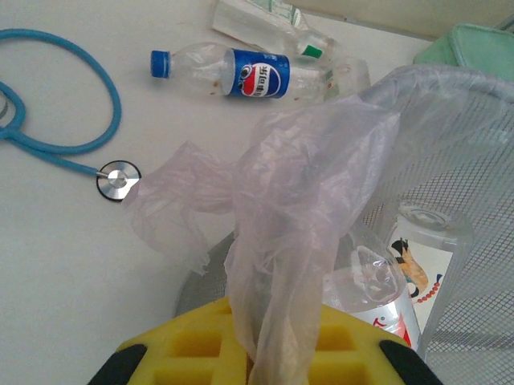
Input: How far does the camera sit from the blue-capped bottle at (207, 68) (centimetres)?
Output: The depth is 37.5 cm.
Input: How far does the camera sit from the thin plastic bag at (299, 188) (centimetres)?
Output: The depth is 8.7 cm.
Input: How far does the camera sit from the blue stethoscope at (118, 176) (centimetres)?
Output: The depth is 34.1 cm.
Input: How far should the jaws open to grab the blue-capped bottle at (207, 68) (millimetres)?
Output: 53 mm wide.
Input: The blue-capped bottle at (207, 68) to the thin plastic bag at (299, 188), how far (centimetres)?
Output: It's about 33.1 cm.
